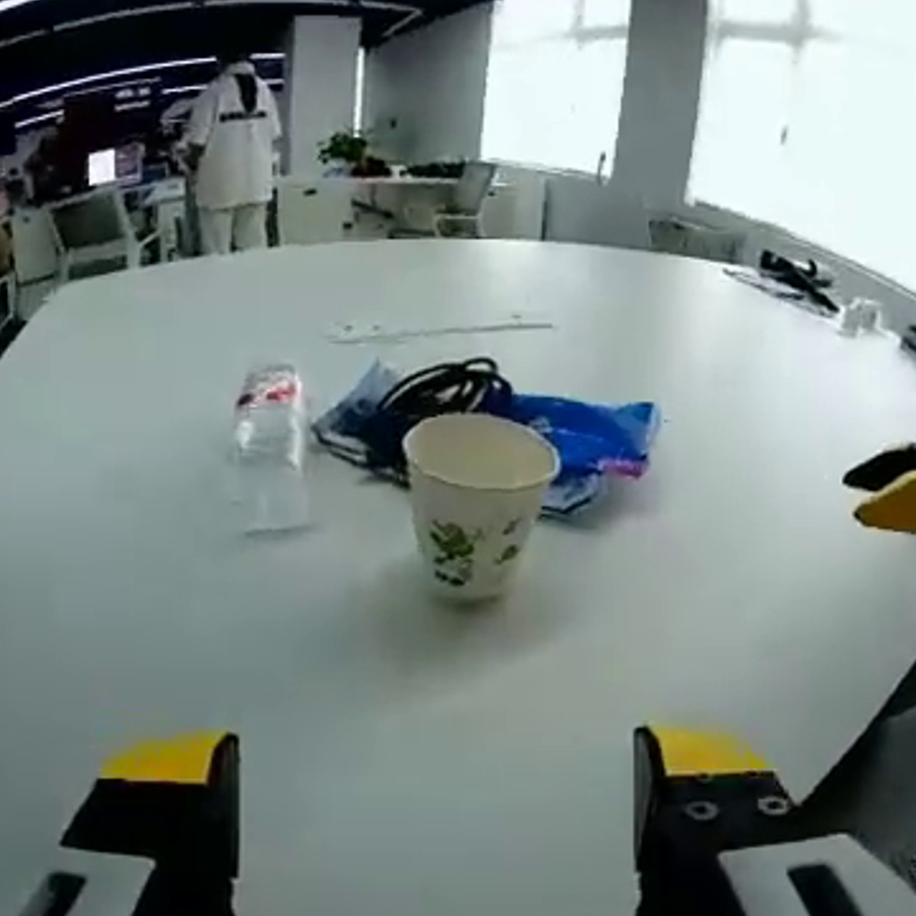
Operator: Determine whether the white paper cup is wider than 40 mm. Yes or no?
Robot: yes
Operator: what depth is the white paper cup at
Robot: I'd say 289 mm.
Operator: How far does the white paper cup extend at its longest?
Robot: 96 mm end to end.
